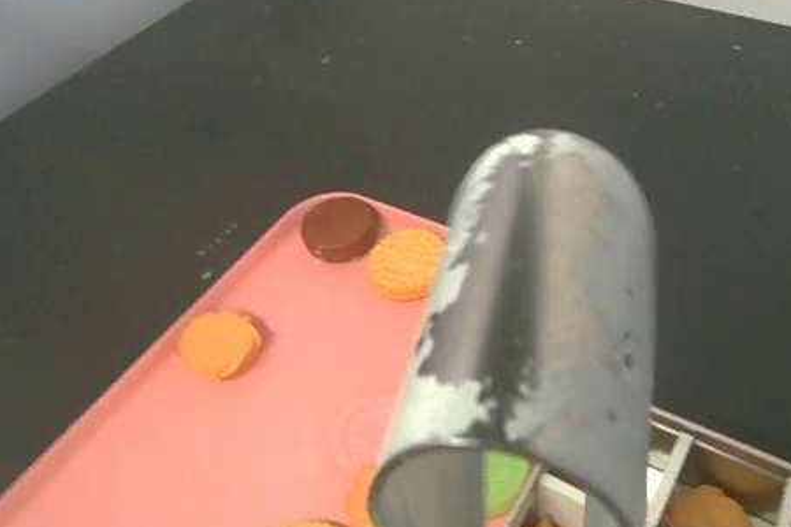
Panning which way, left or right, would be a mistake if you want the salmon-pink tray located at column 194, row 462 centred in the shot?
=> Right.
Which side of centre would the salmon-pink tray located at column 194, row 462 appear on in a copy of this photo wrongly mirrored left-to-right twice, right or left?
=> Left.
